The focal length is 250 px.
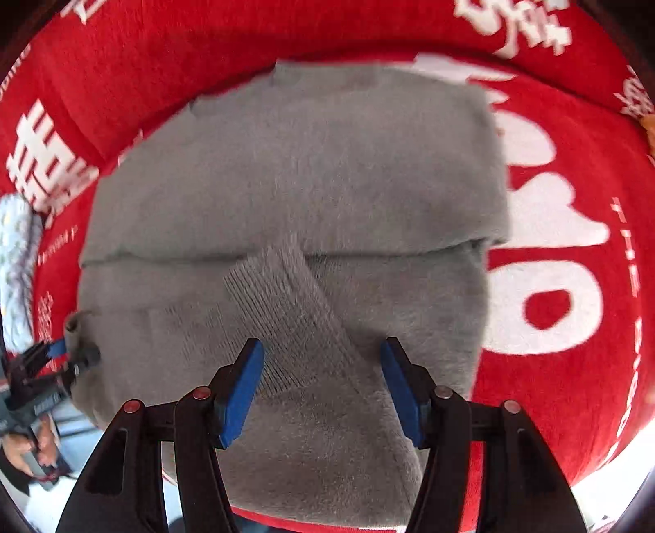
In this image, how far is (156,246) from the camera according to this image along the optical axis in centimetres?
17.3

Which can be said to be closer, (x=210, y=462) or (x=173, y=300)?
(x=210, y=462)

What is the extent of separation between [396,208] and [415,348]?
0.077 metres

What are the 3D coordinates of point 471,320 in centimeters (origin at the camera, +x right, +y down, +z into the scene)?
(7.9, 2.2, 11.7)

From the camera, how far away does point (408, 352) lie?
0.122 meters

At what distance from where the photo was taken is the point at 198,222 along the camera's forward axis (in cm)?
16.3

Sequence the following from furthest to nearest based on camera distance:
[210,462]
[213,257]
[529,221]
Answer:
1. [213,257]
2. [529,221]
3. [210,462]

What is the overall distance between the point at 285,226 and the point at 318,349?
73 millimetres

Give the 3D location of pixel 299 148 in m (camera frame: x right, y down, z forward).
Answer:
(-0.017, -0.089, 0.157)

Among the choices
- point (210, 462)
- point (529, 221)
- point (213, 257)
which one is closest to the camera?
point (210, 462)

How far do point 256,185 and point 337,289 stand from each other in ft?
0.290

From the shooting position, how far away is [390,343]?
0.113m

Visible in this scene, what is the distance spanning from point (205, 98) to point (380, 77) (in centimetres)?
20.8

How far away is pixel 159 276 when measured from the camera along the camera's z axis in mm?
173

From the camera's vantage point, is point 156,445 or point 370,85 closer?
point 156,445

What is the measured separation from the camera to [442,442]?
0.055m

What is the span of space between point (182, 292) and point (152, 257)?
0.171 feet

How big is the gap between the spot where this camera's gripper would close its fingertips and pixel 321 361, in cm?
0.8

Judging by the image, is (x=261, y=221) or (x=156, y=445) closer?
(x=156, y=445)

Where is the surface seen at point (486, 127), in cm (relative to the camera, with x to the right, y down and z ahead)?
(12.1, -11.2, 13.4)

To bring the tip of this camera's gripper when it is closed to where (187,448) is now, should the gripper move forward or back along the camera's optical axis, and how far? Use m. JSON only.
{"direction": "back", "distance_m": 0.078}

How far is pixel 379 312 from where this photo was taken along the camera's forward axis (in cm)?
13.0

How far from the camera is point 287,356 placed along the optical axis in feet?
0.446

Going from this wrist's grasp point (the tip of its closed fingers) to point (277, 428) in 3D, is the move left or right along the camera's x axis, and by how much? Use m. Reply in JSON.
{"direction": "left", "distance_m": 0.028}

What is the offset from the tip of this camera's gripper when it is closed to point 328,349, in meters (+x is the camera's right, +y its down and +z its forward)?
(0.001, 0.001, 0.002)

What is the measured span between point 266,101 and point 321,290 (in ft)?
0.605

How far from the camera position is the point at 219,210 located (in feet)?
0.527
